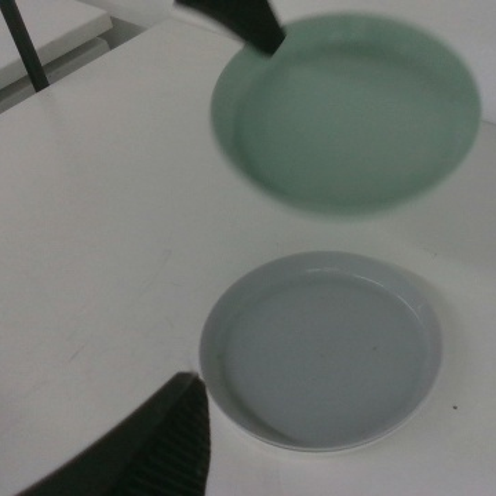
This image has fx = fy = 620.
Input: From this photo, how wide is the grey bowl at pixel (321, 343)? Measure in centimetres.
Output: roughly 18.5 centimetres
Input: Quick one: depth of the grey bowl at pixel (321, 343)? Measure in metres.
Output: roughly 0.491 metres
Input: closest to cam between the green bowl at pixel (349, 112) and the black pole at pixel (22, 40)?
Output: the green bowl
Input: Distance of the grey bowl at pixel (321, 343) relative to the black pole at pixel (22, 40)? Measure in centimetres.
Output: roughly 53.1 centimetres
